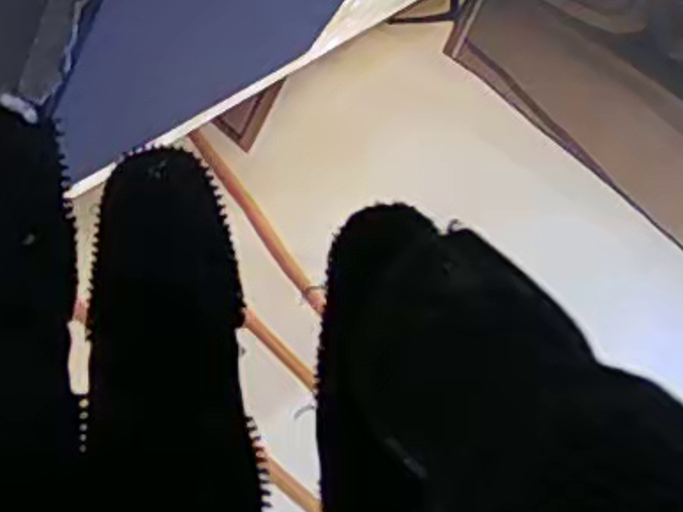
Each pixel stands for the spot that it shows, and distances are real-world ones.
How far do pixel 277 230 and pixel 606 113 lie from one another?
1.005 feet

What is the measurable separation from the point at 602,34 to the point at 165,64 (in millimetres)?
678

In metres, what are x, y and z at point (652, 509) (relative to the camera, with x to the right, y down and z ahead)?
(0.022, 0.018, 0.073)

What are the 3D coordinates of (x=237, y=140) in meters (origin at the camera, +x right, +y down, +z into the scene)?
(-0.071, -0.078, 0.638)

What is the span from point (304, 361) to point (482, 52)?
0.32 metres

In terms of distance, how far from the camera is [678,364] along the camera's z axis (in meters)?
0.67

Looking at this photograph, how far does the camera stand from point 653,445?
0.08m

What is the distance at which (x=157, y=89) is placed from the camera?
236mm

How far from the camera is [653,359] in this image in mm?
664

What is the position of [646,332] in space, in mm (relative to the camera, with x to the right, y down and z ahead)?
(199, 50, 675)

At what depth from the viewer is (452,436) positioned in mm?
84

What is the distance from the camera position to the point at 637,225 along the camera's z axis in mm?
724

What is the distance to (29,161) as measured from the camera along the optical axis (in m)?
0.10

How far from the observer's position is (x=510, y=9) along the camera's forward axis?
810 millimetres

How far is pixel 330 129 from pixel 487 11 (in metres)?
0.21

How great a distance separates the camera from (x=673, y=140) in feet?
2.60
